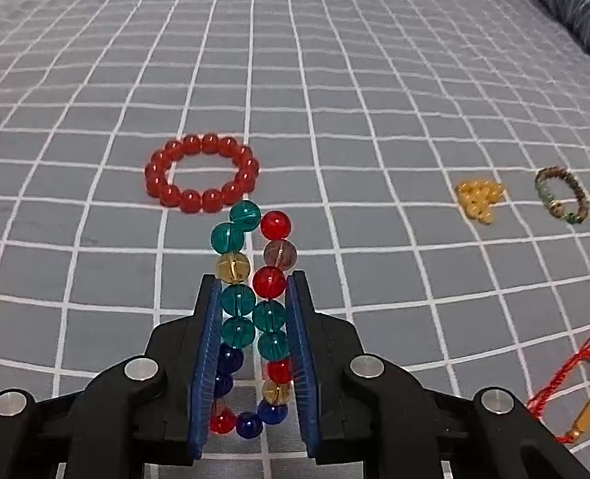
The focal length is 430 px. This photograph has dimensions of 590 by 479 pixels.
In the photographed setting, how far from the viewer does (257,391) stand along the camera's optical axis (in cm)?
19.3

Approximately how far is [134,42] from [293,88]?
7.31 inches

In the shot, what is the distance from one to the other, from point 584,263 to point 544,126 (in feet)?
0.594

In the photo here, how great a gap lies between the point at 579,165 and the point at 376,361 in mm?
384

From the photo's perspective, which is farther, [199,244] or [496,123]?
[496,123]

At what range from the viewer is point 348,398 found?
76 millimetres

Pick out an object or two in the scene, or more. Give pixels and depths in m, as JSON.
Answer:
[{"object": "bed", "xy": [325, 9], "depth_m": 0.512}]

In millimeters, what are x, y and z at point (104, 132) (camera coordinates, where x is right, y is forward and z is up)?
(-143, 292, 79)

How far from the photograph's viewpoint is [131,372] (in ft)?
0.239

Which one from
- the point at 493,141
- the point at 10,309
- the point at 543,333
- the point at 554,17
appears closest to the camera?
the point at 10,309

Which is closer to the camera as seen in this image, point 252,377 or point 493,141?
point 252,377

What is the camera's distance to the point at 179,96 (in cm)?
33.6

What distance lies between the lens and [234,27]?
17.35 inches

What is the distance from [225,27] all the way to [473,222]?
1.127ft

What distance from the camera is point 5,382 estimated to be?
0.567 feet

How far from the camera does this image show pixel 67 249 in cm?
22.3

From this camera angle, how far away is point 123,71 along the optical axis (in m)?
0.353

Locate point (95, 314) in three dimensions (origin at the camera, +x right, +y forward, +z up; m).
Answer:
(-0.102, 0.204, -0.041)
